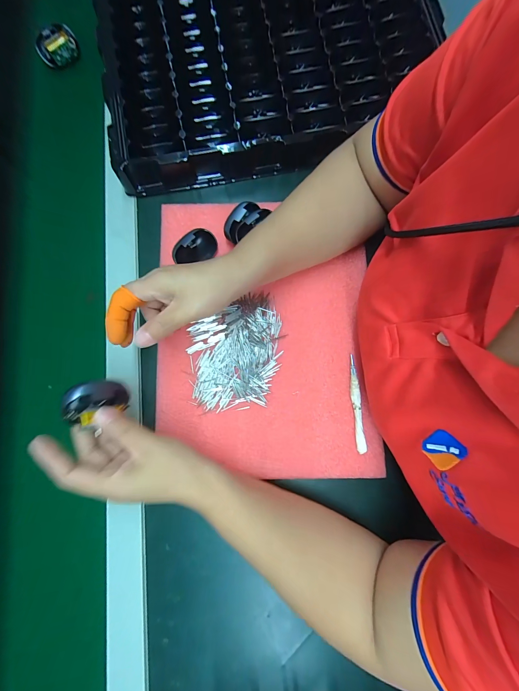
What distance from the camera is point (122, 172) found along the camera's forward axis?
0.341 metres

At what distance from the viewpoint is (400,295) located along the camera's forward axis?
8.92 inches

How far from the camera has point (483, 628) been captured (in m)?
0.159

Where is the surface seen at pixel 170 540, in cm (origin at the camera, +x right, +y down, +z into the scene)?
(-10.0, 21.9, 30.6)

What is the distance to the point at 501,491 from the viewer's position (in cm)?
16.0

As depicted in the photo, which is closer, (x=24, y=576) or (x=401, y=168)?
(x=401, y=168)

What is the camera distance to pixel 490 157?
156 mm

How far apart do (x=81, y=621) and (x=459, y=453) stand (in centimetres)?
69.1

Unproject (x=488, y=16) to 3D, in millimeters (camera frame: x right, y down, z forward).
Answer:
(133, -190, 158)

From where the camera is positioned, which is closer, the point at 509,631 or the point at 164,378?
the point at 509,631

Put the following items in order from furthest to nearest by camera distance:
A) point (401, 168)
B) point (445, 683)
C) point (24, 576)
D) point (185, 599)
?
point (24, 576) > point (185, 599) > point (401, 168) > point (445, 683)

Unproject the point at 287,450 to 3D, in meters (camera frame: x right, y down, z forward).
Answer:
(0.032, 0.121, 0.312)

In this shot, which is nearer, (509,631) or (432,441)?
(509,631)

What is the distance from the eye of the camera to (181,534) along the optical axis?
0.311m

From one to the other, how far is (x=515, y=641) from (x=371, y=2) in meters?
0.679

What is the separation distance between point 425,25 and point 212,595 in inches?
30.35

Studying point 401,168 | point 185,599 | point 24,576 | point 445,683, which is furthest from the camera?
point 24,576

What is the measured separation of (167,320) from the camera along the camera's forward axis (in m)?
0.255

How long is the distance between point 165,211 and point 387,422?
35.9cm

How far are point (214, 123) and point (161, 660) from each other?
0.660m

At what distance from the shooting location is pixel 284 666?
11.35 inches

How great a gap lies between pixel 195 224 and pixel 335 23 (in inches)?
13.50

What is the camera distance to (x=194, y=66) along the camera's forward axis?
0.403m
